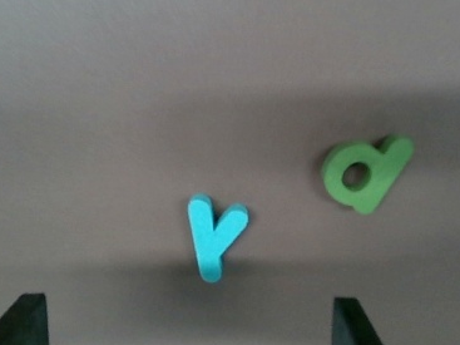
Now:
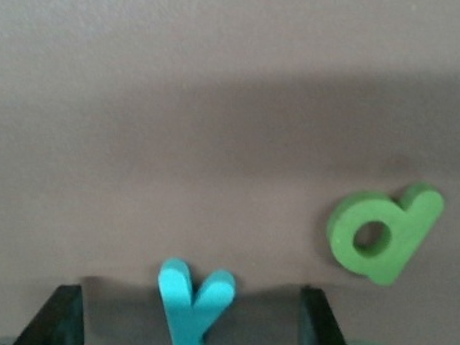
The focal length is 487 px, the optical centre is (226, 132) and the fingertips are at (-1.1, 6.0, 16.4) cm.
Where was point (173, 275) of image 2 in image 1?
[199, 204]
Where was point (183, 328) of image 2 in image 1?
[206, 246]
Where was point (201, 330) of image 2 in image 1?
[220, 250]
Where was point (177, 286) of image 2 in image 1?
[202, 213]
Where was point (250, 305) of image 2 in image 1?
[259, 232]
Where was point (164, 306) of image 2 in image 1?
[191, 228]
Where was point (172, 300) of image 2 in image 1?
[197, 223]
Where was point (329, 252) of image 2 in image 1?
[323, 188]
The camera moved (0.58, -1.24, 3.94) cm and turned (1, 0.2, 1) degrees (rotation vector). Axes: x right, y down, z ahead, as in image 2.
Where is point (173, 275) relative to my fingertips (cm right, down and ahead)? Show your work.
Same point in image 1: (199, 204)
Lens distortion: small
Corrected for the turn = (199, 204) rotated by (-1, -0.2, -1) degrees = (199, 213)
Shift in y = 213 - 275 = -62 px
Pixels from centre = 213 - 132 = 81 px
Depth = (focal length * move down - pixels from centre * move ahead) / shift = (487 * (-1.24) - 81 * 3.94) / (-62) = (-603.88 - 319.14) / (-62) = -923.02 / (-62) = 14.9 cm
Right of the camera = (x - centre x) * depth / focal length = (173 - 226) * 14.9 / 487 = -1.6 cm
Down from the camera = (y - centre y) * depth / focal length = (275 - 132) * 14.9 / 487 = 4.4 cm
From the fingertips = (right, down, depth) - fingertips = (-1.6, 4.4, 14.9) - (-1.1, 6.0, 16.4) = (-0.5, -1.6, -1.5) cm
Between the fingers? maybe
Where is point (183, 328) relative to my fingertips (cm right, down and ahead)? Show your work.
Same point in image 1: (206, 246)
Lens distortion: small
Corrected for the turn = (206, 246) rotated by (-1, -0.2, -1) degrees = (206, 255)
Shift in y = 255 - 328 = -73 px
Pixels from centre = 255 - 132 = 123 px
Depth = (focal length * move down - pixels from centre * move ahead) / shift = (487 * (-1.24) - 123 * 3.94) / (-73) = (-603.88 - 484.62) / (-73) = -1088.5 / (-73) = 14.9 cm
Right of the camera = (x - centre x) * depth / focal length = (183 - 226) * 14.9 / 487 = -1.3 cm
Down from the camera = (y - centre y) * depth / focal length = (328 - 132) * 14.9 / 487 = 6.0 cm
From the fingertips = (right, down, depth) - fingertips = (-1.3, 6.0, 14.9) - (-1.1, 6.0, 16.4) = (-0.2, 0.0, -1.5) cm
Between the fingers? yes
